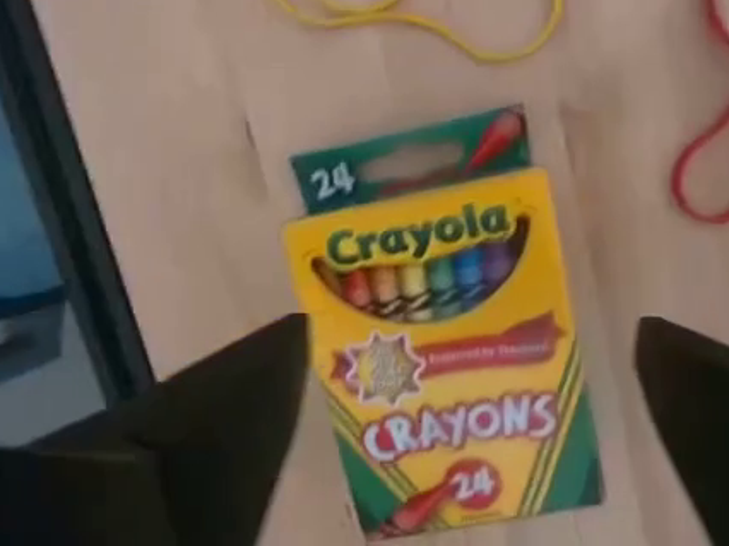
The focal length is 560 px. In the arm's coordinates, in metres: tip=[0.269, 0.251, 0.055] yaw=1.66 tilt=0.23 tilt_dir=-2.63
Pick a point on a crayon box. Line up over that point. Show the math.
Crayon box: at (428, 266)
Spot straight below the gripper: (486, 293)
Error right in the image ≈ -0.014 m
Error up in the image ≈ 0.007 m
Image right, in the arm's axes = (cos(yaw), sin(yaw)) = (cos(1.66), sin(1.66)) = (-0.089, 0.996)
Image up, in the arm's axes = (-sin(yaw), cos(yaw)) = (-0.996, -0.089)
Move = error right × image right + error up × image up = -0.014 × (-0.089, 0.996) + 0.007 × (-0.996, -0.089) = (-0.006, -0.015) m
Target = tip + move = (0.269, 0.251) + (-0.006, -0.015) = (0.263, 0.236) m
Distance to move = √((-0.006)² + (-0.015)²) = 0.016 m
Already lined up (within 0.02 m)? 0.016 < 0.02, so yes
